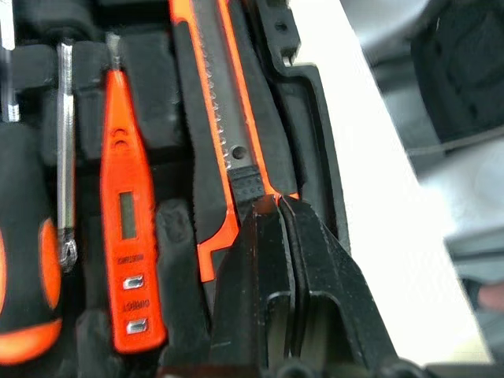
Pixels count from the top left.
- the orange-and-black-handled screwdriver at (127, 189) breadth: 17 millimetres
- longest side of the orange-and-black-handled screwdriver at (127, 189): 116 millimetres
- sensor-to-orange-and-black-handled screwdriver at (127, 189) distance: 106 millimetres
